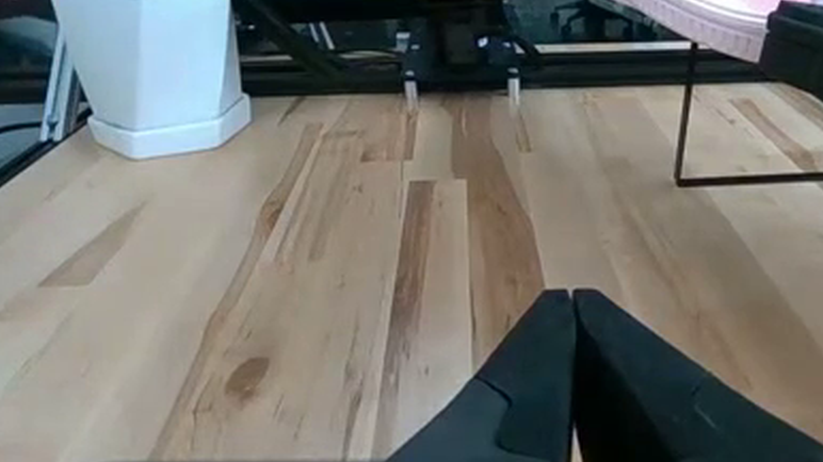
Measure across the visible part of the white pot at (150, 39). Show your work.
Real size: about 12.4 cm
Edges: (77, 70), (234, 45)
Size in the image = sqrt((234 - 77)^2 + (70 - 45)^2) = 159 px
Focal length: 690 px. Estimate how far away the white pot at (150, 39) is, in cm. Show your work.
Depth = focal length * real size / size in the image = 690 * 12.4 / 159 = 53.8 cm
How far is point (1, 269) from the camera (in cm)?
42.4
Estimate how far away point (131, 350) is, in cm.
35.3
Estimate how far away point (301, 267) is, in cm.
42.7
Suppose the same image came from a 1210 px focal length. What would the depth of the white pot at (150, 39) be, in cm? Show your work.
Depth = focal length * real size / size in the image = 1210 * 12.4 / 159 = 94.4 cm
